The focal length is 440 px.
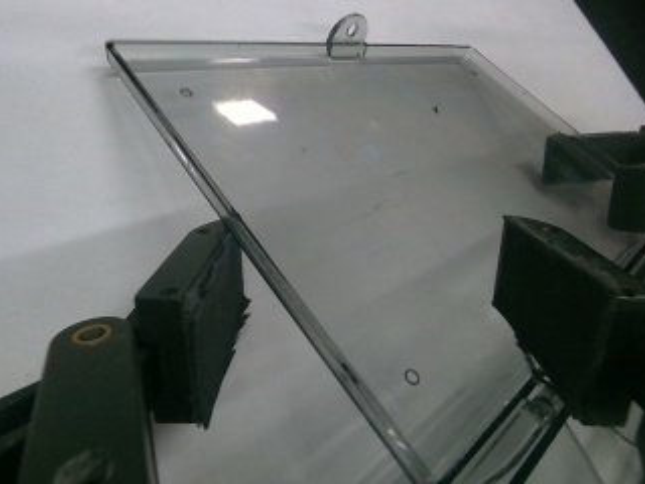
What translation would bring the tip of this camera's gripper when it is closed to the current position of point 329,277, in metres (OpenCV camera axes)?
(-0.009, 0.007, 0.005)

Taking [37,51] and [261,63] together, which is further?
[261,63]

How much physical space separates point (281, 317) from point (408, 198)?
0.076 m

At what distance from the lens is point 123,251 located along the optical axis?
0.100 metres

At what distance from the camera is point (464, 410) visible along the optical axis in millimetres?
121

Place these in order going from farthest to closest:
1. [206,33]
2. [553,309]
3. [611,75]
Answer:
[611,75], [206,33], [553,309]

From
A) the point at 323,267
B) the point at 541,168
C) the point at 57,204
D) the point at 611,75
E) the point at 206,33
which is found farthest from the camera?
the point at 611,75

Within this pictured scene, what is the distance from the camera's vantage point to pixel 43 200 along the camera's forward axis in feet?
0.312

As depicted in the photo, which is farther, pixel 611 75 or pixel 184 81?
pixel 611 75

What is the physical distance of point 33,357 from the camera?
8.3 centimetres

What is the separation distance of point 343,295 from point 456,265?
57 millimetres

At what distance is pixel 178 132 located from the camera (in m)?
0.111

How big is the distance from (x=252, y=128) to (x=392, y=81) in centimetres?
8.5

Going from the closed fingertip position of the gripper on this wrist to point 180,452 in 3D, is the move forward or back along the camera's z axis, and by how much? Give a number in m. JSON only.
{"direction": "back", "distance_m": 0.023}

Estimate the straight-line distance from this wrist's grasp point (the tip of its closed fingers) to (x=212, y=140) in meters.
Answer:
0.050

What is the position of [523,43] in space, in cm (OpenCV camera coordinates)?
(13.4, -13.3, 29.0)

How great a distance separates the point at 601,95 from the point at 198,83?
32.7 cm

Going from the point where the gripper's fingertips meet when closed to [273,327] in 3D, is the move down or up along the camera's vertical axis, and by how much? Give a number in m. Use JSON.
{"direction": "down", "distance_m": 0.019}

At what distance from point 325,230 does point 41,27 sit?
9.1cm

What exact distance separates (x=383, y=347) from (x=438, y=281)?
0.128ft

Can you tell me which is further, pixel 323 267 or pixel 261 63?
pixel 261 63

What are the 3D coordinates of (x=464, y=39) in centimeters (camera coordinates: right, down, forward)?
(8.0, -11.4, 24.5)

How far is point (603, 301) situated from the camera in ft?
0.203

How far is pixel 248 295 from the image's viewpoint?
10.3 cm

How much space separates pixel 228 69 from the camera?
0.140 meters

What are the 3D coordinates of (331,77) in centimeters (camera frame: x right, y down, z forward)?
(0.3, -6.3, 16.7)

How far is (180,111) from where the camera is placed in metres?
0.115
